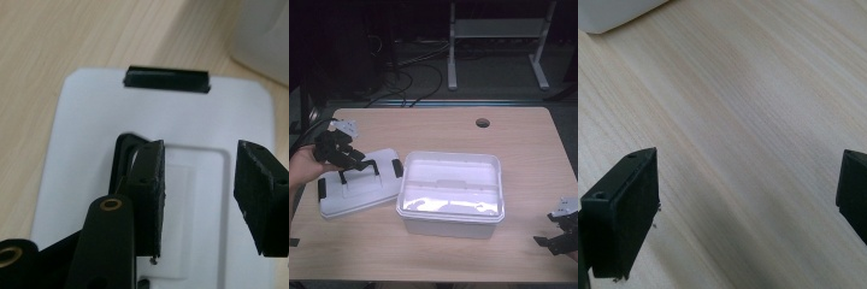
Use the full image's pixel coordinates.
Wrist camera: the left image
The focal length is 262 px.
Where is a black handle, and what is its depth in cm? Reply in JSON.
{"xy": [123, 158], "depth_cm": 18.5}
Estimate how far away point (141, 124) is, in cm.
20.6
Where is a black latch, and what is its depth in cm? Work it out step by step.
Pixel: (168, 78)
Edge pixels: (126, 75), (209, 82)
Span in pixels = √((209 - 126)² + (82 - 75)²) = 83 px
Physical span ≈ 6.8 cm
Depth = focal length · physical span / span in pixels = 262 · 6.8 / 83 = 21.5 cm
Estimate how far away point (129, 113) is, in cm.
20.8
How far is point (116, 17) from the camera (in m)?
0.26
